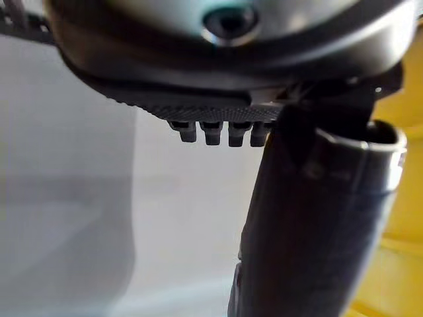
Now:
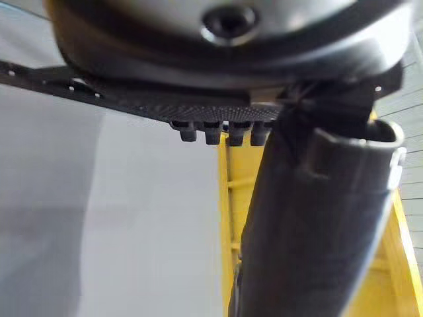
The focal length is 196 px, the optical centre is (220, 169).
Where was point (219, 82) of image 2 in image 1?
on the gripper
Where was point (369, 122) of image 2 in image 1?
on the gripper
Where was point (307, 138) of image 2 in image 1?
on the gripper
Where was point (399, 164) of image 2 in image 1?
on the gripper
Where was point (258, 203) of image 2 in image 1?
on the gripper
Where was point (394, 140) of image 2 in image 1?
on the gripper
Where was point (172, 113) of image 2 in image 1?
on the gripper
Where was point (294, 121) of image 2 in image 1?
on the gripper
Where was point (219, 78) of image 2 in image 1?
on the gripper
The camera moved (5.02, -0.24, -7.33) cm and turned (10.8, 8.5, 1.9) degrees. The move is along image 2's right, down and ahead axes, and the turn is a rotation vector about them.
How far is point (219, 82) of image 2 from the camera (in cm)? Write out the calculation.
In image 1: it moves with the camera, so can't triangulate
Depth by eye ~ 4.9 cm
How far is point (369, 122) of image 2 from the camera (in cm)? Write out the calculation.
In image 1: it moves with the camera, so can't triangulate
Depth by eye ~ 4.9 cm
